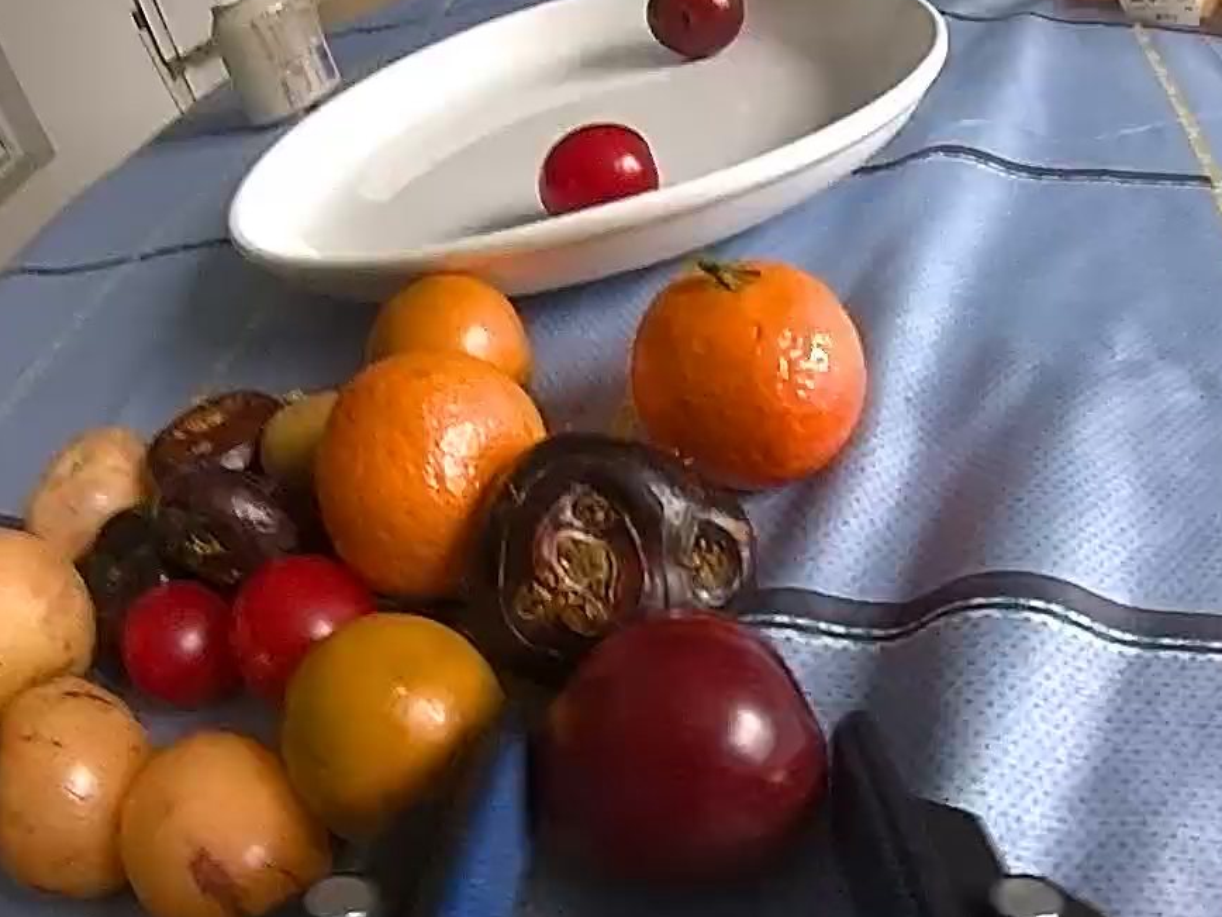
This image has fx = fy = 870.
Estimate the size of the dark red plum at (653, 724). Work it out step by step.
Actual size: about 3.6 cm
Opposite edges: (591, 652), (768, 857)
Apparent size = sqrt((768 - 591)^2 + (857 - 652)^2) = 271 px
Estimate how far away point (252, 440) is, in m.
0.193
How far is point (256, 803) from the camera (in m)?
0.121
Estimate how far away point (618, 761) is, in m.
0.106
